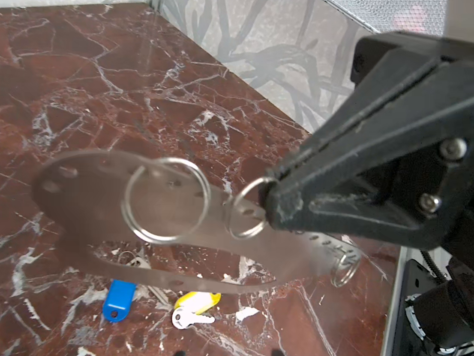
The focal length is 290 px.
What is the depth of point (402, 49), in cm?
11.4
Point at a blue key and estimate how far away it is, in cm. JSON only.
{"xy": [120, 294], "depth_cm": 26.2}
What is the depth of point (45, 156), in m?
0.321
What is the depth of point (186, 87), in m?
0.518
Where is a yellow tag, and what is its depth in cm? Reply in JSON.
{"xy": [197, 302], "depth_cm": 27.8}
